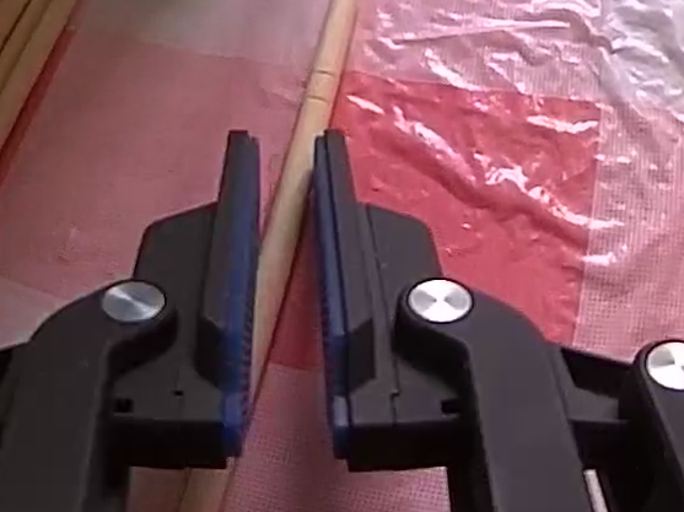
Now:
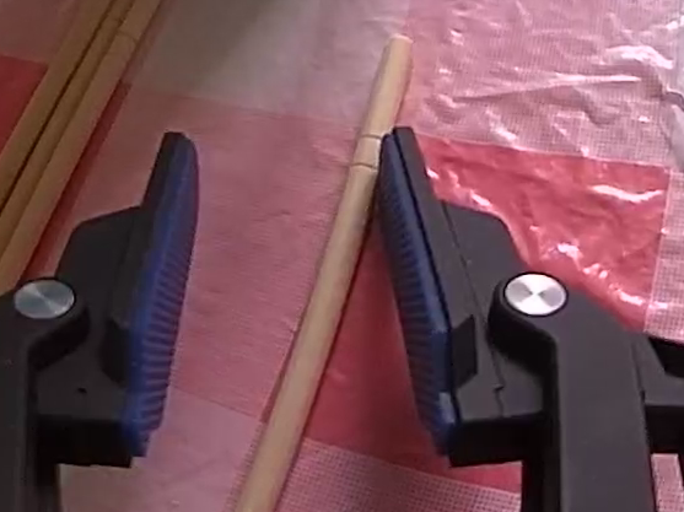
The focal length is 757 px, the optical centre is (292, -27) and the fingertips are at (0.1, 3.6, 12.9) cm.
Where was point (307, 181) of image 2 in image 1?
[259, 117]
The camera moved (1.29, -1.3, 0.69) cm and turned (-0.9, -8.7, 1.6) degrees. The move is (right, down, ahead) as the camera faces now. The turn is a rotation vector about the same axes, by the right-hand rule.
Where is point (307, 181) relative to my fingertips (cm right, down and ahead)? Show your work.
In image 1: (259, 117)
Lens distortion: small
Without the rotation = (259, 117) rotated by (0.9, 8.7, -1.6) degrees = (378, 105)
Shift in y = 105 − 181 = -76 px
Pixels from centre = 105 − (-27) = 132 px
Depth = (focal length × move down − pixels from centre × move ahead) ÷ shift = (757 × (-1.3) − 132 × 0.69) ÷ (-76) = (-984.1 − 91.08) ÷ (-76) = -1075.18 ÷ (-76) = 14.1 cm
Right of the camera = (x − centre x) × depth ÷ focal length = (307 − 292) × 14.1 ÷ 757 = 0.3 cm
Down from the camera = (y − centre y) × depth ÷ focal length = (181 − (-27)) × 14.1 ÷ 757 = 3.9 cm
From the fingertips = (right, down, depth) − fingertips = (0.3, 3.9, 14.1) − (0.1, 3.6, 12.9) = (0.2, 0.3, 1.2) cm
Between the fingers? maybe
